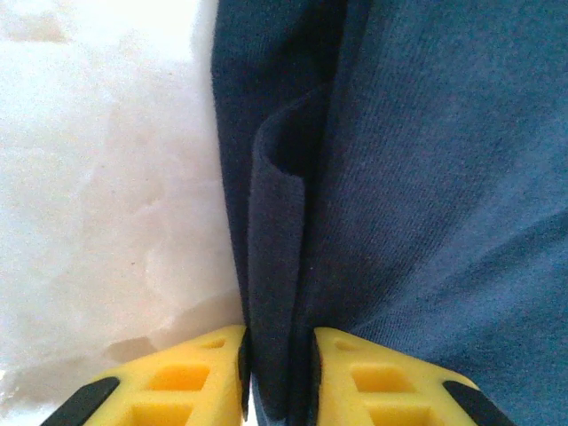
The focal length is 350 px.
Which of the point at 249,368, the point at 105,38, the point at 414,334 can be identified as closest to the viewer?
the point at 105,38

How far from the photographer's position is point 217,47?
73mm

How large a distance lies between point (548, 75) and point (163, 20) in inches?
3.73

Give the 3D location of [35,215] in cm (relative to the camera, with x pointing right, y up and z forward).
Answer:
(-4.8, 0.0, 6.8)

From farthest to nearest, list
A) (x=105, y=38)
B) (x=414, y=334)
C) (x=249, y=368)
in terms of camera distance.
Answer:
(x=414, y=334) → (x=249, y=368) → (x=105, y=38)

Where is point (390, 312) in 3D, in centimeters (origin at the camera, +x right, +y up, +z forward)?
(3.4, -2.9, 10.5)

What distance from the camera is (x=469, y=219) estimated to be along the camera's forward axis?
0.316 ft

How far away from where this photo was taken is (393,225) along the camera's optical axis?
90mm

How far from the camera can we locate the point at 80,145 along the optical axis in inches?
2.70

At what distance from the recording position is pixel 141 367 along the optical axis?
6.8 centimetres

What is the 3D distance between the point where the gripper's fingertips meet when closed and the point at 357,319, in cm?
2.2

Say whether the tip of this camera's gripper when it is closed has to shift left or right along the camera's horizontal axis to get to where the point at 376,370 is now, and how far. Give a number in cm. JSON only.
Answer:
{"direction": "right", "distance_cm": 1.9}

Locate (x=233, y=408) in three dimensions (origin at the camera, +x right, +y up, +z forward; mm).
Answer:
(-9, -38, 69)

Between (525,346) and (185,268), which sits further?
(525,346)

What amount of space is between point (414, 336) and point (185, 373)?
0.076 meters

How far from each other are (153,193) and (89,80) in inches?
0.98

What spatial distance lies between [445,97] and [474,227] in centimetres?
4.0

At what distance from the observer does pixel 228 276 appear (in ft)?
0.287

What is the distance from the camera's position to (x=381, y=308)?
99 millimetres

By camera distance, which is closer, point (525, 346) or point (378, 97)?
point (378, 97)

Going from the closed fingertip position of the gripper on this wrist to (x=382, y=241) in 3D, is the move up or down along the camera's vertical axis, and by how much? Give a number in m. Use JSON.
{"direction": "up", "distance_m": 0.028}

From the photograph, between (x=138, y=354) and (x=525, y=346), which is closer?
(x=138, y=354)

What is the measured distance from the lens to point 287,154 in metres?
0.082

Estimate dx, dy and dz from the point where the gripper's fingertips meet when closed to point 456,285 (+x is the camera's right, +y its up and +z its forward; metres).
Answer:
(0.057, 0.012, 0.019)

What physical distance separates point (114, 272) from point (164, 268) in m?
0.011

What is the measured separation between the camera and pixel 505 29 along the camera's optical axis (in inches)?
3.23

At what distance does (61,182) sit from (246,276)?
4.5 cm
